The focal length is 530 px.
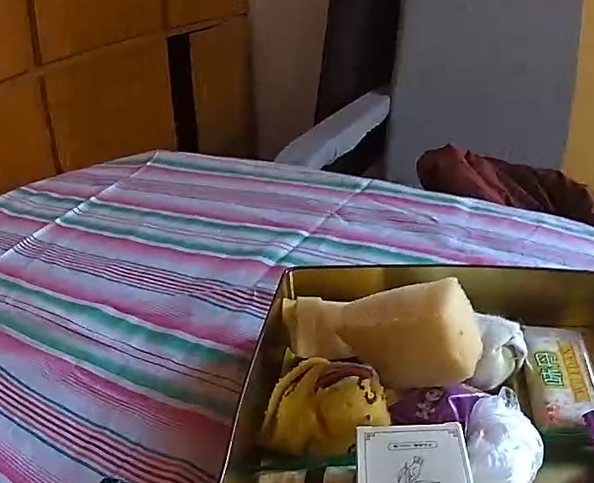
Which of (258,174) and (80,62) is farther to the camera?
(80,62)

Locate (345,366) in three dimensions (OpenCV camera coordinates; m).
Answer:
(0.026, 0.068, 0.279)

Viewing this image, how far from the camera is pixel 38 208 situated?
676 millimetres

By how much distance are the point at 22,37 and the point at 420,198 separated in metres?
0.74

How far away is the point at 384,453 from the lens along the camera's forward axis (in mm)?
222

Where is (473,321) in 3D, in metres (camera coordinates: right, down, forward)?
(0.101, 0.045, 0.287)

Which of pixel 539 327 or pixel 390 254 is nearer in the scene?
pixel 539 327

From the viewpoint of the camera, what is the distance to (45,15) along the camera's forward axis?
831 mm

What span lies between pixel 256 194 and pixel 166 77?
716mm

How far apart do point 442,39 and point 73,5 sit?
0.75m

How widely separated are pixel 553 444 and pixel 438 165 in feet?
1.43

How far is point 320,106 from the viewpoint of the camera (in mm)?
1293

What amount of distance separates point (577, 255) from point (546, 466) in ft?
0.92

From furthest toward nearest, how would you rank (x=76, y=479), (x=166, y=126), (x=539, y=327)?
1. (x=166, y=126)
2. (x=539, y=327)
3. (x=76, y=479)

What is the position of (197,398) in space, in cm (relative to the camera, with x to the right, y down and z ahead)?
(-7.0, 10.5, 34.3)

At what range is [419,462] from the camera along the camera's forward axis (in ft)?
0.70

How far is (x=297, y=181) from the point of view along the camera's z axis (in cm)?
66.4

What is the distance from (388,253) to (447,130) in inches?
26.42

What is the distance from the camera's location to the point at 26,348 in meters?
0.40

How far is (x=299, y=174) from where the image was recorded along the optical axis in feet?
2.24

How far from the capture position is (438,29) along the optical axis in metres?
1.03

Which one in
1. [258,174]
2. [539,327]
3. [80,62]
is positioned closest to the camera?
[539,327]
